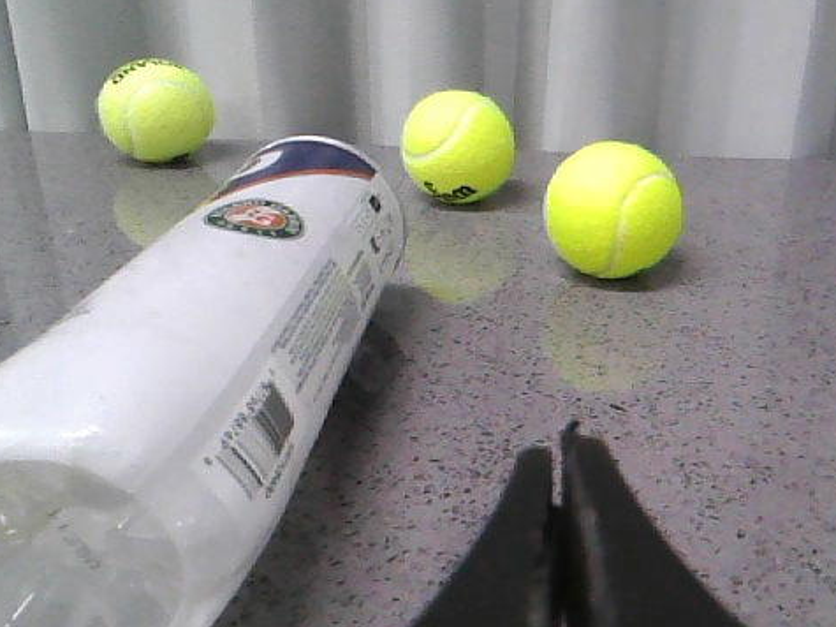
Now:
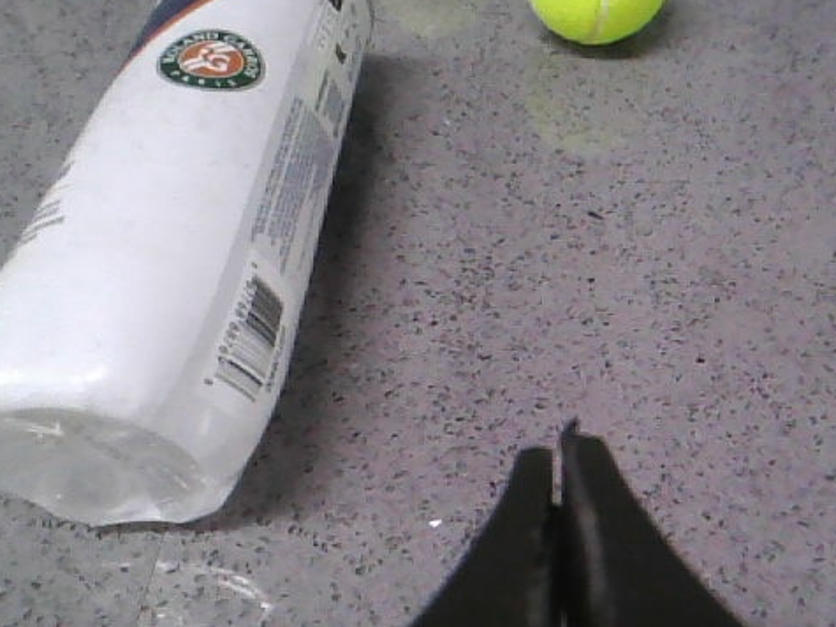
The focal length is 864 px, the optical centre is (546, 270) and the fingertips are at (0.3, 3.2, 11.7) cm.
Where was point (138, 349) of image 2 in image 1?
[141, 411]
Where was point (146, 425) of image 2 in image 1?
[134, 489]
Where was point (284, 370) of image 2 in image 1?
[285, 490]
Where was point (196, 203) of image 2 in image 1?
[223, 308]
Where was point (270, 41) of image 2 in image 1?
[313, 214]
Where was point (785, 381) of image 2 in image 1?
out of view
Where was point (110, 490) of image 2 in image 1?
[67, 614]
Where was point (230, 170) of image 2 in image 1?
[261, 292]
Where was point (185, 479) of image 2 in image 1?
[159, 585]
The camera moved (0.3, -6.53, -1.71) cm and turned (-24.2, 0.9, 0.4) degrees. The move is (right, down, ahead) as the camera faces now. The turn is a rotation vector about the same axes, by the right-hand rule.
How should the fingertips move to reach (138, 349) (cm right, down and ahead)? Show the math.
In image 1: (141, 411)
Lens distortion: small
Corrected for the turn = (141, 411) rotated by (24.2, -0.9, -0.4) degrees = (115, 42)
Disparity in y = 42 - 349 = -307 px
Pixels from centre = 42 - 270 = -228 px
Depth = (focal length * move down - pixels from centre * move ahead) / disparity = (864 * (-6.53) - (-228) * (-1.71)) / (-307) = (-5641.92 - 389.88) / (-307) = -6031.8 / (-307) = 19.6 cm
Right of the camera = (x - centre x) * depth / focal length = (138 - 546) * 19.6 / 864 = -9.3 cm
Down from the camera = (y - centre y) * depth / focal length = (349 - 270) * 19.6 / 864 = 1.8 cm
From the fingertips = (right, down, depth) - fingertips = (-9.3, 1.8, 19.6) - (0.3, 3.2, 11.7) = (-9.6, -1.4, 7.9) cm
If I closed now, would that point be between the fingertips? no
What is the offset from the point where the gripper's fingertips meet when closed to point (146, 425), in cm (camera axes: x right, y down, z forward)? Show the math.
In image 1: (134, 489)
Lens distortion: small
Corrected for the turn = (134, 489) rotated by (24.2, -0.9, -0.4) degrees = (124, 121)
Disparity in y = 121 - 425 = -304 px
Pixels from centre = 121 - 270 = -149 px
Depth = (focal length * move down - pixels from centre * move ahead) / disparity = (864 * (-6.53) - (-149) * (-1.71)) / (-304) = (-5641.92 - 254.79) / (-304) = -5896.71 / (-304) = 19.4 cm
Right of the camera = (x - centre x) * depth / focal length = (146 - 546) * 19.4 / 864 = -9.0 cm
Down from the camera = (y - centre y) * depth / focal length = (425 - 270) * 19.4 / 864 = 3.5 cm
From the fingertips = (right, down, depth) - fingertips = (-9.0, 3.5, 19.4) - (0.3, 3.2, 11.7) = (-9.3, 0.3, 7.7) cm
If I closed now, would that point be between the fingertips? no
